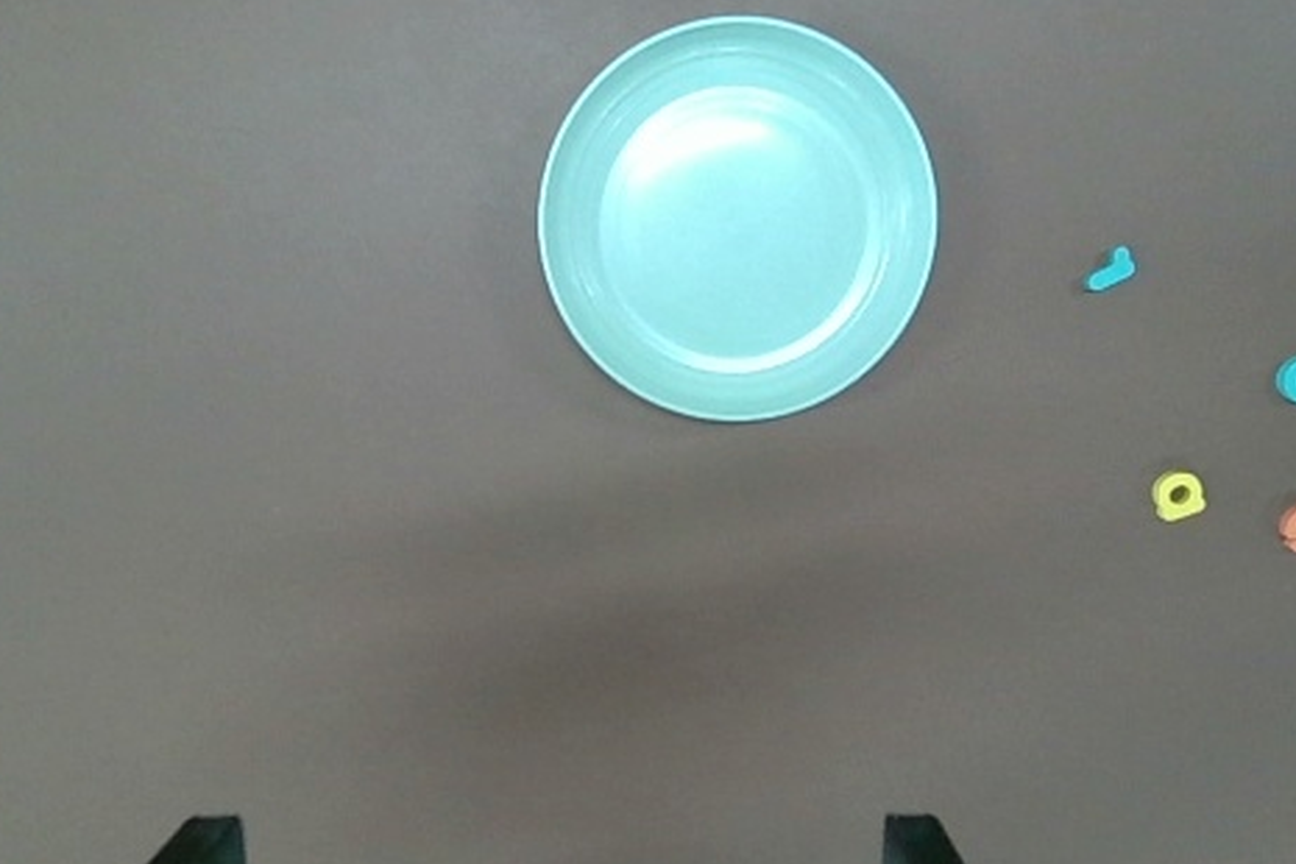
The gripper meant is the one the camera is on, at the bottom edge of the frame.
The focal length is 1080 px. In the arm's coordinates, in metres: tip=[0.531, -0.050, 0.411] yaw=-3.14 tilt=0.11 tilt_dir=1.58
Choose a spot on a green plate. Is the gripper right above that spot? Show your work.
Green plate: pixel (734, 188)
Where the gripper would land: (614, 393)
Gap right in the picture: about 0.063 m
Gap up in the picture: about 0.105 m
Picture right, in the arm's axes = (cos(yaw), sin(yaw)) = (cos(-3.14), sin(-3.14)) = (-1.000, -0.002)
Picture up, in the arm's axes = (-sin(yaw), cos(yaw)) = (0.002, -1.000)
Move = gap right * picture right + gap up * picture up = 0.063 * (-1.000, -0.002) + 0.105 * (0.002, -1.000) = (-0.063, -0.105) m
New position = tip + move = (0.531, -0.050) + (-0.063, -0.105) = (0.468, -0.155) m
Length of the move = sqrt((-0.063)^2 + (-0.105)^2) = 0.122 m
Lined up (within 0.02 m)? 0.122 >= 0.02, so no
